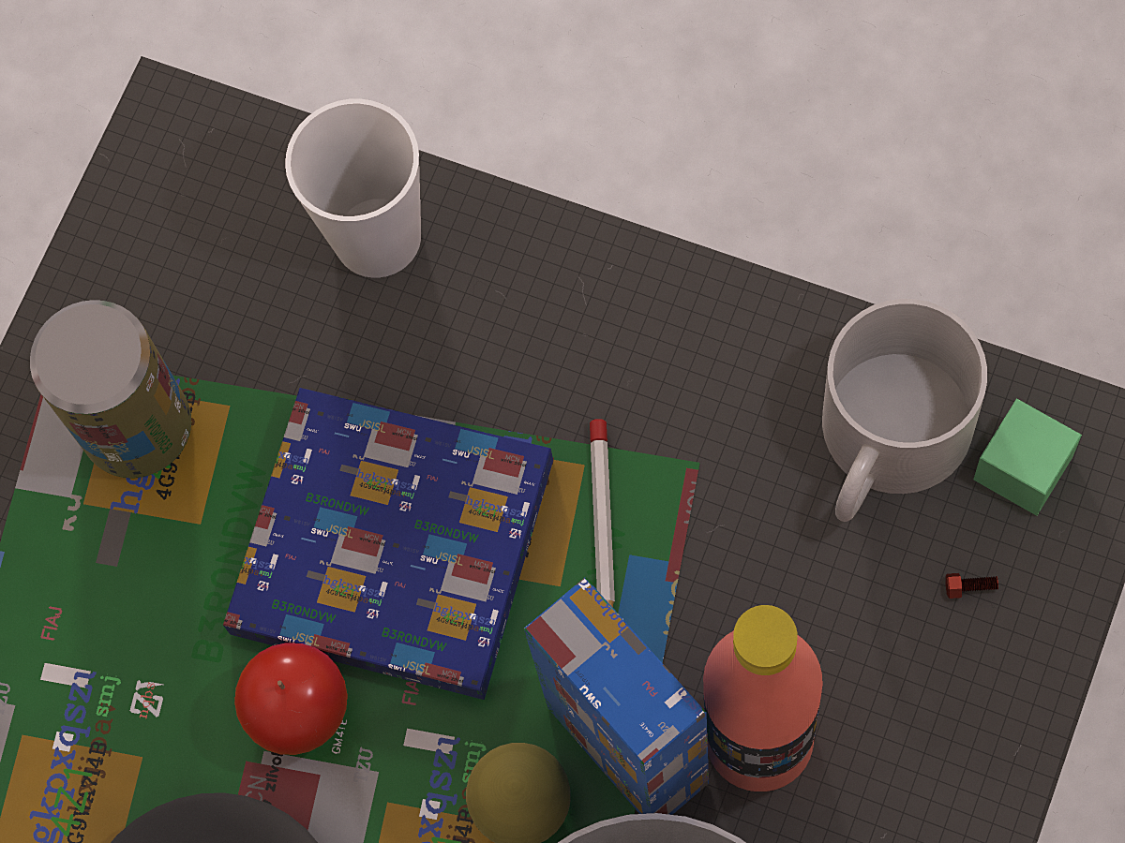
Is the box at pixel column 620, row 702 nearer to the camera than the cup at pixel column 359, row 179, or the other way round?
the box
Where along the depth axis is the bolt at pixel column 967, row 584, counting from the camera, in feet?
roughly 4.7 ft
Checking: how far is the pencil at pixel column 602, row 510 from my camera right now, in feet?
roughly 4.8 ft
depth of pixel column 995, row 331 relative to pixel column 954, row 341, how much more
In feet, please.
roughly 3.3 ft
